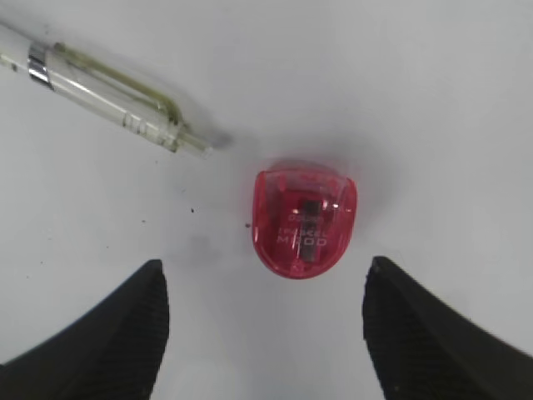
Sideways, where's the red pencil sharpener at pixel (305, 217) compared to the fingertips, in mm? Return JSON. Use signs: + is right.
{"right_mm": 15}
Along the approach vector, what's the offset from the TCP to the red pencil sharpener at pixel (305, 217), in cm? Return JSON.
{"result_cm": 2.6}
